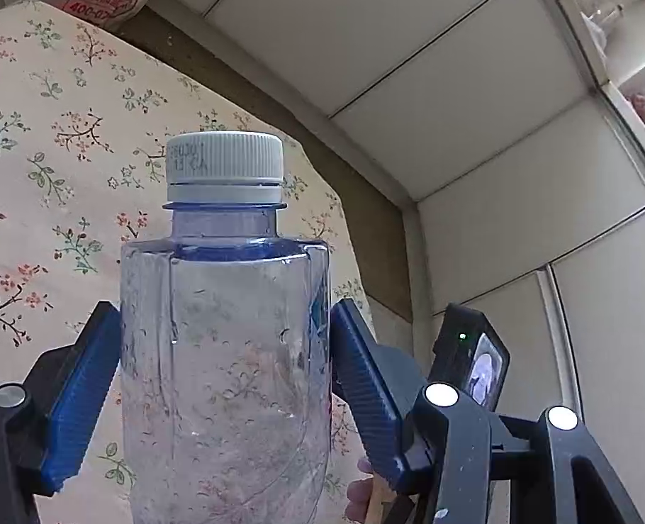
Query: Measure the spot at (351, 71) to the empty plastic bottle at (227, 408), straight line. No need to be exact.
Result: about 39 inches
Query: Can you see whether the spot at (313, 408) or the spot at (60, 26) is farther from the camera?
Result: the spot at (60, 26)
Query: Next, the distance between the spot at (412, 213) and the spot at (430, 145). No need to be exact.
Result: about 10 inches
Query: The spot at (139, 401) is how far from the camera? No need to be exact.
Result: about 4 inches
